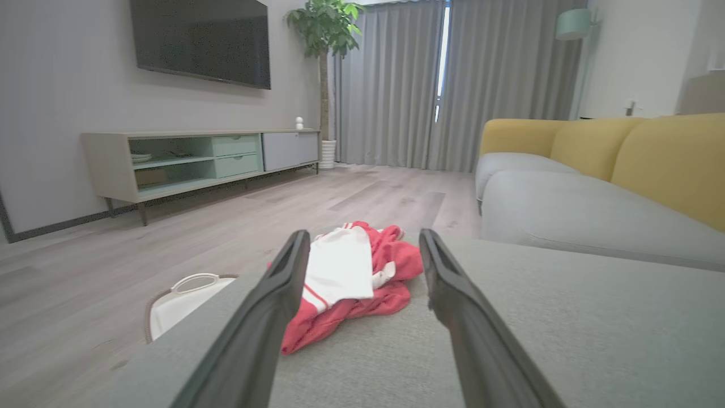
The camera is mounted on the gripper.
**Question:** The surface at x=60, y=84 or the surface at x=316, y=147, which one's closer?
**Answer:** surface at x=60, y=84

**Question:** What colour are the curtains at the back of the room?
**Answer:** The curtains are grey.

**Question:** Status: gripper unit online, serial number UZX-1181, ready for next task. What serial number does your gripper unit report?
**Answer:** UZX-1181

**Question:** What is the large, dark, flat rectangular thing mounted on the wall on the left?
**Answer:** It is a television.

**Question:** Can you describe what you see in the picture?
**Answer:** I see a living room with a crumpled red and white garment on a grey surface between my gripper's fingers, a yellow and grey sofa on the right, and a wall-mounted TV above a long cabinet on the left, with a tall potted plant and grey curtains behind.

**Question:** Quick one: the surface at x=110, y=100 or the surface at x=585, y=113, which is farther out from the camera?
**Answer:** surface at x=585, y=113

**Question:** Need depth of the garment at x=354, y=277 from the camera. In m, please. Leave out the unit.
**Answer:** 0.31

